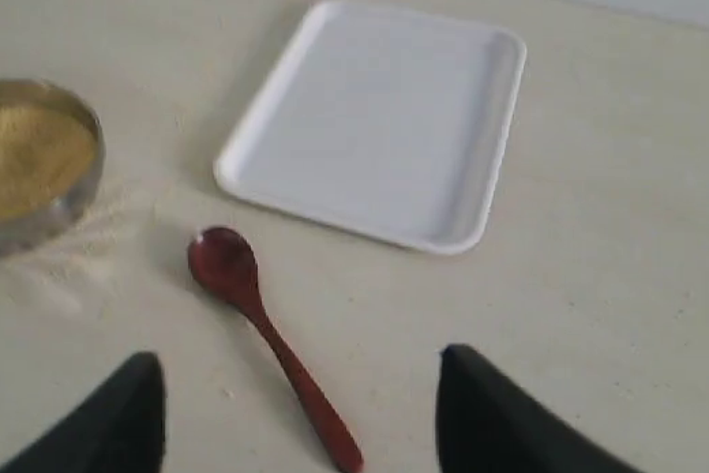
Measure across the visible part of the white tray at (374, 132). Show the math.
Real span ≈ 19.2 cm
Edge pixels: (262, 89), (503, 149)
Apparent span = √((503 - 262)² + (149 - 89)²) = 248 px
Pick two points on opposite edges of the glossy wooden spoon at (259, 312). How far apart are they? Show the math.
Real span ≈ 15.6 cm
Edge pixels: (200, 233), (348, 430)
Apparent span = √((348 - 200)² + (430 - 233)²) = 246 px
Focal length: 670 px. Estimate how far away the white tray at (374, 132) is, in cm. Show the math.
Distance = focal length · real span / apparent span = 670 · 19.2 / 248 = 51.9 cm
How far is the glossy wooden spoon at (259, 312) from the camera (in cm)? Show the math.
Distance = focal length · real span / apparent span = 670 · 15.6 / 246 = 42.5 cm
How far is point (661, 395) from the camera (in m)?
0.39
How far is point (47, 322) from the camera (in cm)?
40.8
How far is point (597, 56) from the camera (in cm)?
58.7
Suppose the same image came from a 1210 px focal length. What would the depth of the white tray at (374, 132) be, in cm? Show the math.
Distance = focal length · real span / apparent span = 1210 · 19.2 / 248 = 93.7 cm
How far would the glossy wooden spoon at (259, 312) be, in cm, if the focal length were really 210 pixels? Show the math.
Distance = focal length · real span / apparent span = 210 · 15.6 / 246 = 13.3 cm
